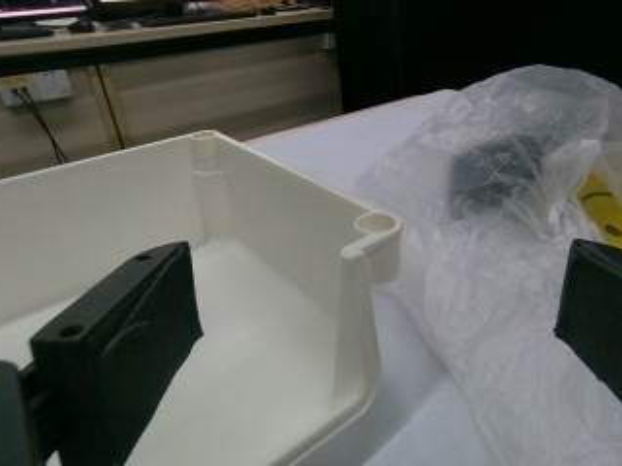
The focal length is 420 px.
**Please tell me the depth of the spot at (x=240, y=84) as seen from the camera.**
Around 1697 mm

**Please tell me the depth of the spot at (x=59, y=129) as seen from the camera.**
Around 1369 mm

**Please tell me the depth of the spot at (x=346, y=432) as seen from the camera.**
Around 183 mm

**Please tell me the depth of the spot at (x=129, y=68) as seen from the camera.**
Around 1438 mm

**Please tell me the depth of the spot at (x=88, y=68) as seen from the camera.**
Around 1358 mm

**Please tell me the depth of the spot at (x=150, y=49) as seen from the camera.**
Around 1338 mm

